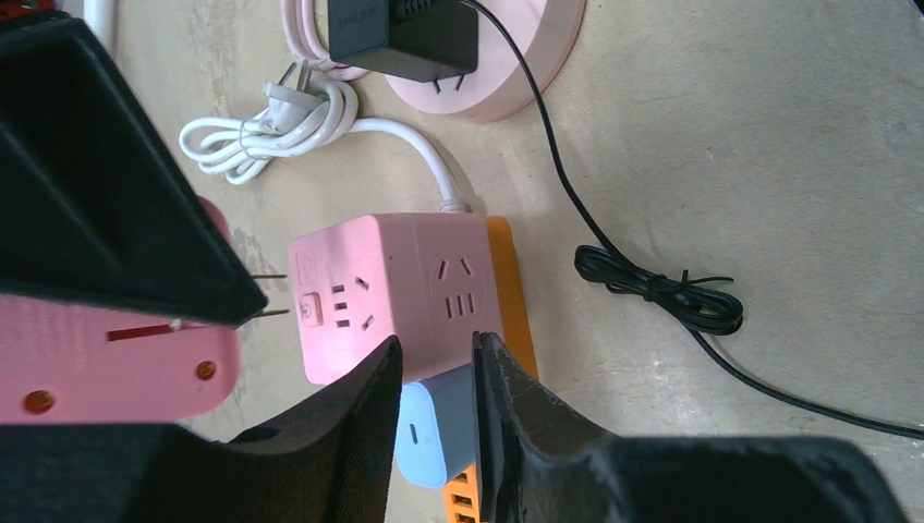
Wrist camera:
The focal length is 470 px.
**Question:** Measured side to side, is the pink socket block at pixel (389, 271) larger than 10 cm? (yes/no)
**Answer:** no

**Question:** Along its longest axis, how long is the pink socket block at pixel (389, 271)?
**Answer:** around 8.0 cm

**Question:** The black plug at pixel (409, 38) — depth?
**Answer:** I'd estimate 16.4 cm.

